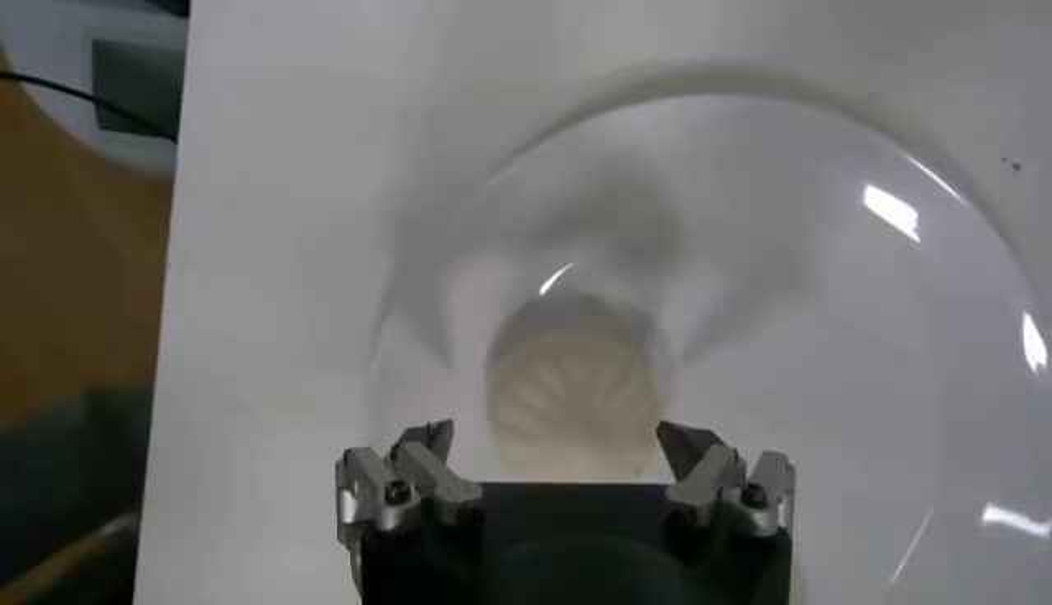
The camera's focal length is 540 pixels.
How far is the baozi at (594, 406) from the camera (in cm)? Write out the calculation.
Physical size ≈ 8.1 cm
Endpoints: (489, 406), (659, 406)
Size in the image = 659 - 489 = 170 px
Depth = focal length * physical size / size in the image = 540 * 8.1 / 170 = 25.7 cm
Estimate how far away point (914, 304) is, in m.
0.256
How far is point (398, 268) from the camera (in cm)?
26.3
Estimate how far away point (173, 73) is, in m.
0.759
